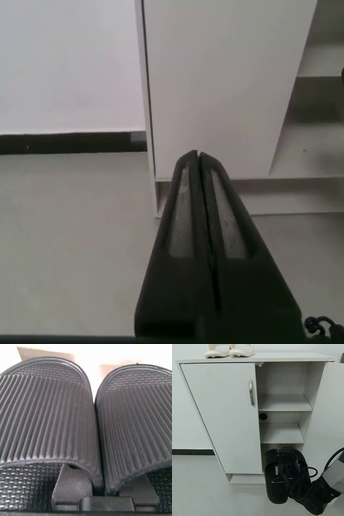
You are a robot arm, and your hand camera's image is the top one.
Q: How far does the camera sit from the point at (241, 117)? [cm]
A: Approx. 58.8 cm
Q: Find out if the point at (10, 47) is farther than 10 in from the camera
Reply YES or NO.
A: YES
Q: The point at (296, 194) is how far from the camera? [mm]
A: Approx. 823 mm
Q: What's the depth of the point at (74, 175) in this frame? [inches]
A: Approx. 35.3 in
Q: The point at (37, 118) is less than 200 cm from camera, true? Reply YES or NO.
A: YES
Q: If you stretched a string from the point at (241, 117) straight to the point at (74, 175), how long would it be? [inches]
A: Approx. 20.8 in
